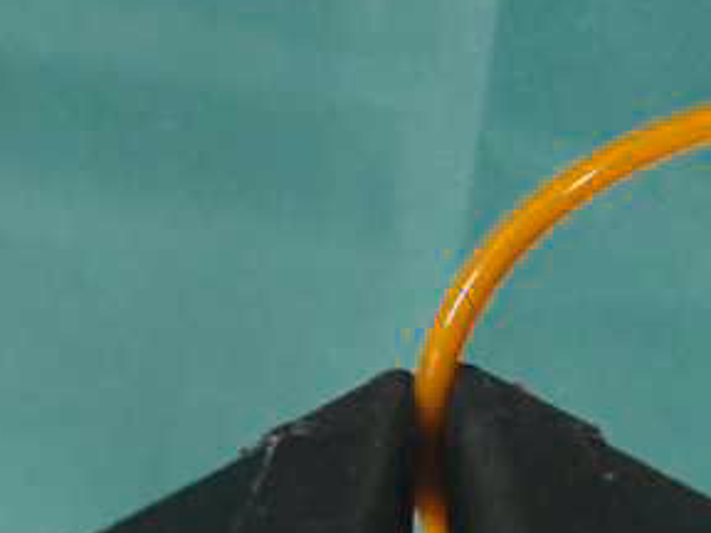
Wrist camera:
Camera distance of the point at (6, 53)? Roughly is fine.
29 cm
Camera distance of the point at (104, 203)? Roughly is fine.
30 cm
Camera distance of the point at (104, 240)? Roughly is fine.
30 cm
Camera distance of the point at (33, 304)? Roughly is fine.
30 cm
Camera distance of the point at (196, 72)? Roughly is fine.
29 cm
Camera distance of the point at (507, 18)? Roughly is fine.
29 cm
